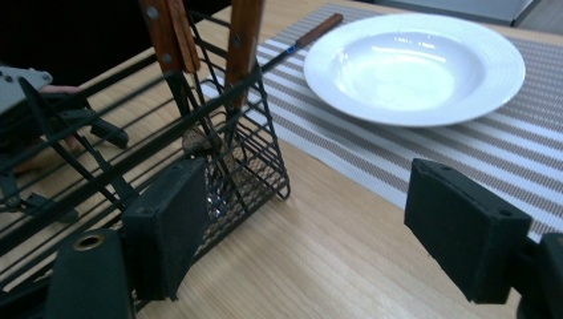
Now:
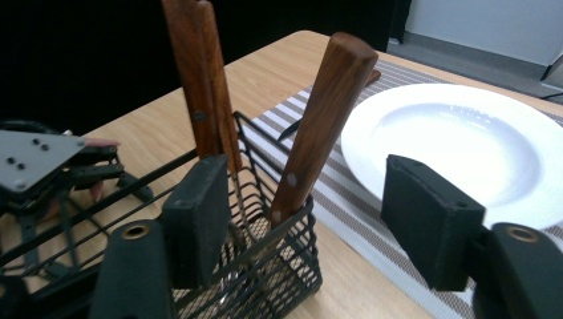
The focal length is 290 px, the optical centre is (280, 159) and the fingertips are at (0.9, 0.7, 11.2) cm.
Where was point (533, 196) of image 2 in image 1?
[476, 93]
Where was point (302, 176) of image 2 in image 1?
[244, 33]
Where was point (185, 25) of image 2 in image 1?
out of view
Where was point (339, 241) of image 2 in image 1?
[306, 156]
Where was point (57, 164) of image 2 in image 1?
[22, 96]
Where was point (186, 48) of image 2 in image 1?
out of view
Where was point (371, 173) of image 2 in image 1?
[335, 94]
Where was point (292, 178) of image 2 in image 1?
[236, 39]
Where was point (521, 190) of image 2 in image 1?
[467, 92]
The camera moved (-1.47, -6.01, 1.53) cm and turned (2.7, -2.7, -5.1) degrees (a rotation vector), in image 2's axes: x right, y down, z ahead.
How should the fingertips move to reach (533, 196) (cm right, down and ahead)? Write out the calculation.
In image 1: (476, 93)
Lens distortion: small
With the camera's turn undone = (476, 93) rotated by (-2.7, 2.7, 5.1) degrees = (500, 124)
Parallax in y = 124 − 196 = -72 px
Pixels from centre = 124 − 159 = -35 px
Depth = (focal length × move down − pixels from centre × move ahead) ÷ parallax = (290 × (-6.01) − (-35) × 1.53) ÷ (-72) = (-1742.9 − (-53.55)) ÷ (-72) = -1689.35 ÷ (-72) = 23.5 cm
Right of the camera ≈ 20.7 cm
Down from the camera ≈ 3.0 cm
From the fingertips = (right, down, depth) − fingertips = (20.7, 3.0, 23.5) − (0.9, 0.7, 11.2) = (19.8, 2.3, 12.3) cm
Between the fingers? no
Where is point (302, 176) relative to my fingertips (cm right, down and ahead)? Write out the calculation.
In image 1: (244, 33)
Lens distortion: small
With the camera's turn undone = (244, 33) rotated by (-2.7, 2.7, 5.1) degrees = (269, 47)
Parallax in y = 47 − 176 = -129 px
Pixels from centre = 47 − 159 = -112 px
Depth = (focal length × move down − pixels from centre × move ahead) ÷ parallax = (290 × (-6.01) − (-112) × 1.53) ÷ (-129) = (-1742.9 − (-171.36)) ÷ (-129) = -1571.54 ÷ (-129) = 12.2 cm
Right of the camera = (x − centre x) × depth ÷ focal length = (302 − 280) × 12.2 ÷ 290 = 0.9 cm
Down from the camera = (y − centre y) × depth ÷ focal length = (176 − 159) × 12.2 ÷ 290 = 0.7 cm
From the fingertips = (right, down, depth) − fingertips = (0.9, 0.7, 12.2) − (0.9, 0.7, 11.2) = (0.0, 0.0, 1.0) cm
Between the fingers? maybe
